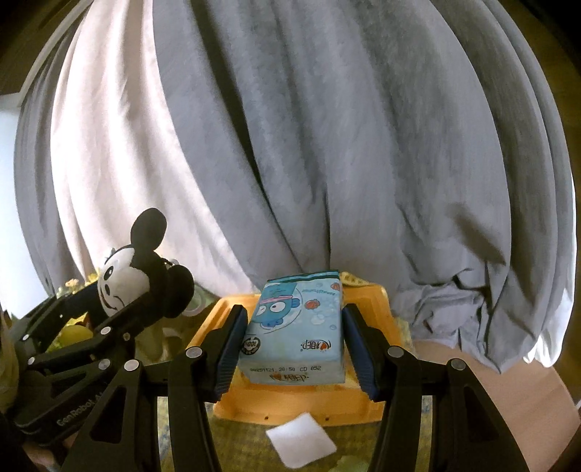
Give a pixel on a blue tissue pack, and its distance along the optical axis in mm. (294, 327), 108 millimeters
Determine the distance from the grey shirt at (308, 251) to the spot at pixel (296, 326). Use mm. not in this picture
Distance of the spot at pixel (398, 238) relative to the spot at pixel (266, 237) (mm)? 220
